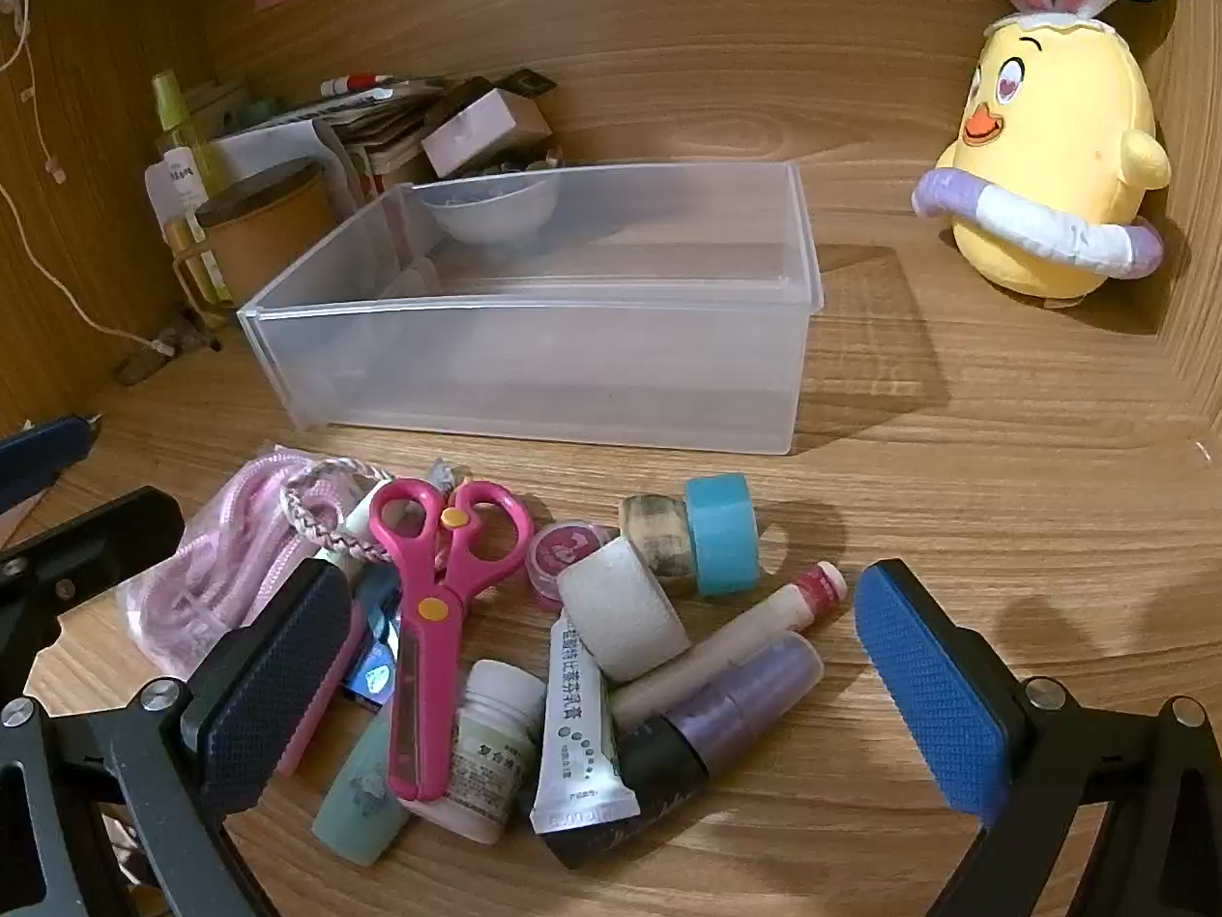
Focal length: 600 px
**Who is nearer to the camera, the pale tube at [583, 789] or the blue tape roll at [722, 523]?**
The pale tube is the nearer one.

